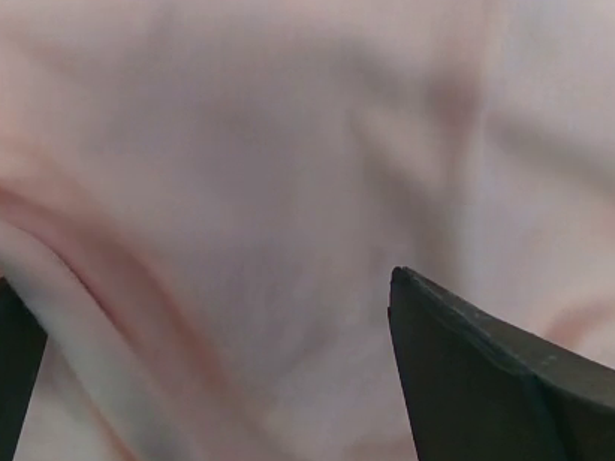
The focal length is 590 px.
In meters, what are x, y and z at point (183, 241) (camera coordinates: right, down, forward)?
(-0.033, 0.003, 0.154)

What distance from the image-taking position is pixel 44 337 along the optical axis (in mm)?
138

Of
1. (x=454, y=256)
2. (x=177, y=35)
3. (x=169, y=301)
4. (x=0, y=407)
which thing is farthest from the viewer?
(x=454, y=256)

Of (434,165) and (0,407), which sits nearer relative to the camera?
(0,407)

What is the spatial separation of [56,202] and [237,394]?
0.076 metres

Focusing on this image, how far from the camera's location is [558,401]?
74mm

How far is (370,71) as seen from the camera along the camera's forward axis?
0.154 m

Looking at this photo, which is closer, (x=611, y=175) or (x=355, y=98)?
(x=355, y=98)

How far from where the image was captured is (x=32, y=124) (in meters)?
0.133

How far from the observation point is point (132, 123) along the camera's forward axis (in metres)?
0.140

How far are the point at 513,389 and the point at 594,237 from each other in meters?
0.127

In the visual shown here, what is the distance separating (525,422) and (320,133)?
0.307 feet

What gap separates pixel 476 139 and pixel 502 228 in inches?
1.12

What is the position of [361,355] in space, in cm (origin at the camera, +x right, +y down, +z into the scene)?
(1.6, 3.9, 18.6)

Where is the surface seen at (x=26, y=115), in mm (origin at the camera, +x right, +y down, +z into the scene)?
(-67, -27, 132)

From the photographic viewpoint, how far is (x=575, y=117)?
0.583 ft

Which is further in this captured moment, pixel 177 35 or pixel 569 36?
pixel 569 36

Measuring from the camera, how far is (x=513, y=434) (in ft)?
0.278

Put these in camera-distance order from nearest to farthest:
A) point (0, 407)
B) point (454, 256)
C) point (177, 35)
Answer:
point (0, 407), point (177, 35), point (454, 256)

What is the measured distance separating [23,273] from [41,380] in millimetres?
38

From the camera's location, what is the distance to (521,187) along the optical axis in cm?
17.9

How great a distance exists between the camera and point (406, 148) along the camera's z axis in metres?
0.164

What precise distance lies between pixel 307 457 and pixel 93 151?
11.5 cm
